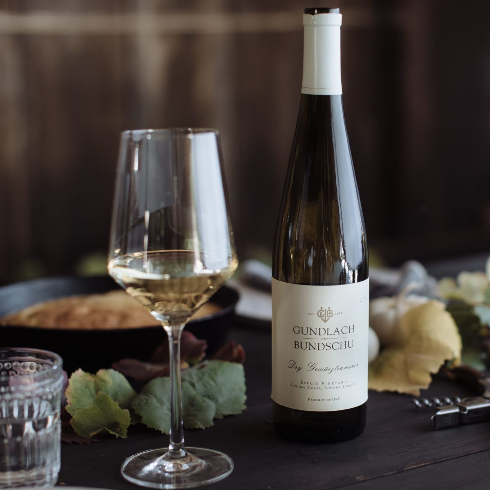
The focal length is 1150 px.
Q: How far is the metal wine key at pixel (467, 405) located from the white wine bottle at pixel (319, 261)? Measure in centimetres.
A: about 16.4 cm
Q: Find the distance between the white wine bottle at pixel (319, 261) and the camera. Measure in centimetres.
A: about 89.8 cm
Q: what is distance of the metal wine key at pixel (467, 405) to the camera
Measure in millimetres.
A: about 914 mm
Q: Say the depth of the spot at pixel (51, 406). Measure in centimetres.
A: about 78.8 cm
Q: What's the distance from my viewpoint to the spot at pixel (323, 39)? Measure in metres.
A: about 0.851 m
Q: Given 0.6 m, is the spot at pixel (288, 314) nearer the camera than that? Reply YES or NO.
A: NO
